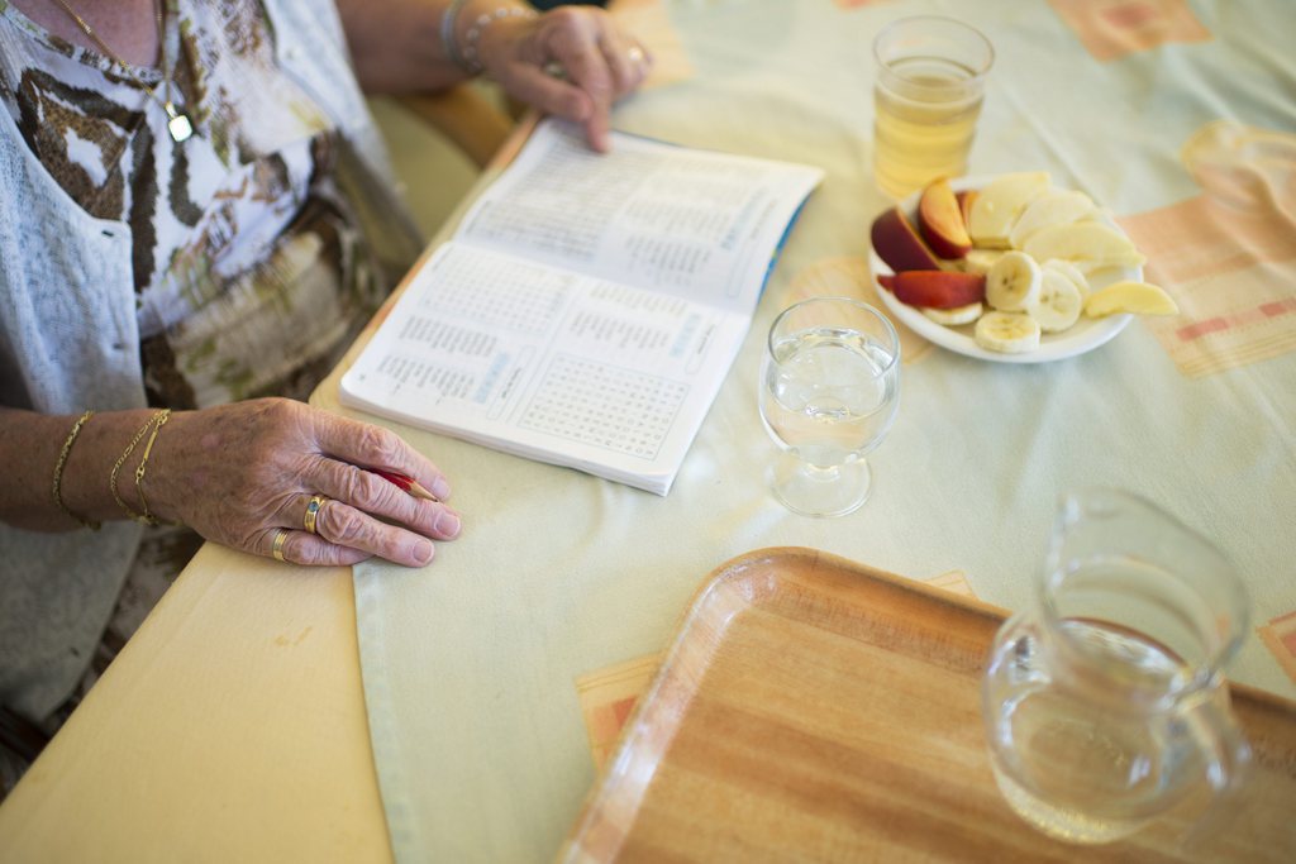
(1) Straight-line distance, the fruit slice near (1084, 247) to the glass of juice near (925, 100)?
Options: 0.149m | 0.080m
Solution: 0.149m
(2) What's the depth of the white plate in this frame?
Options: 0.826m | 0.460m
Solution: 0.826m
(3) Which is closest to the camera between the glass pitcher and the glass of juice near (925, 100)?
Options: the glass of juice | the glass pitcher
Solution: the glass pitcher
(4) depth from camera for the fruit slice near (1084, 247)
Options: 0.821m | 4.988m | 1.498m | 2.734m
Solution: 0.821m
(5) is the camera less than 0.37m away from the wine glass of water near (828, 400)
Options: Yes | No
Solution: No
(6) what is distance of the surface at (177, 68) to the camera
Options: 0.440m | 0.920m | 1.923m
Solution: 0.920m
(7) Tell me how far into the scene the surface at (958, 329) sits, measured from the camera.
Options: 0.432m | 0.828m | 0.225m
Solution: 0.828m
